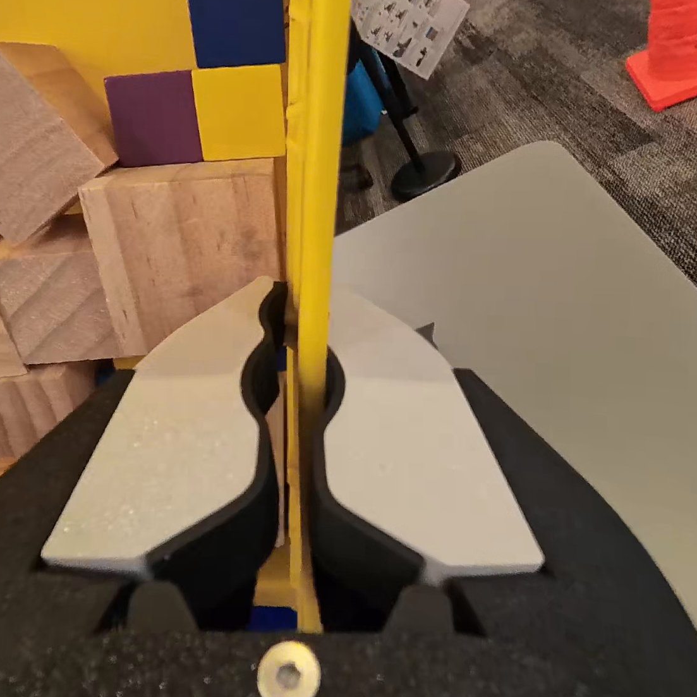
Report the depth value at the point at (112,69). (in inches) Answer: Around 5.8 inches.
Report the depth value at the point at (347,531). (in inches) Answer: Around 2.8 inches.
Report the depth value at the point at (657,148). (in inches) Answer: Around 53.3 inches.
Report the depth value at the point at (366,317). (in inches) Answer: Around 4.4 inches.
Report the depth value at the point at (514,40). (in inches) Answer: Around 82.5 inches.
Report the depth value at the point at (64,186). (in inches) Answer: Around 5.2 inches.
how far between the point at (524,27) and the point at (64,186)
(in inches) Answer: Around 98.7 inches.
